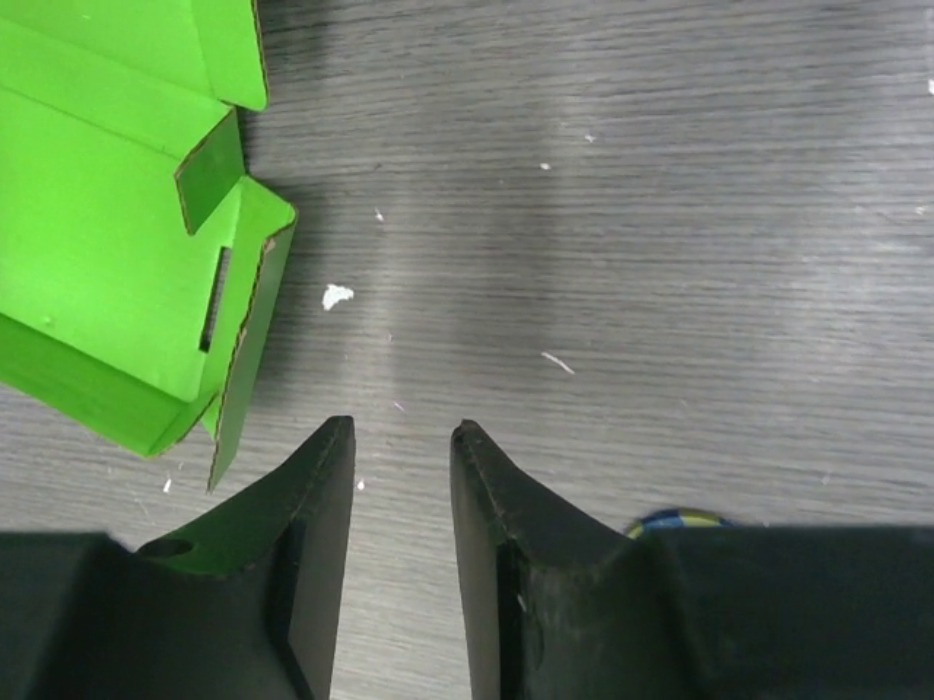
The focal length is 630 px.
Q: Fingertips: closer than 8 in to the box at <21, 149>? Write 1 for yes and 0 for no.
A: 1
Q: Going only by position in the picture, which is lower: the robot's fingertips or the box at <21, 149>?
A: the robot's fingertips
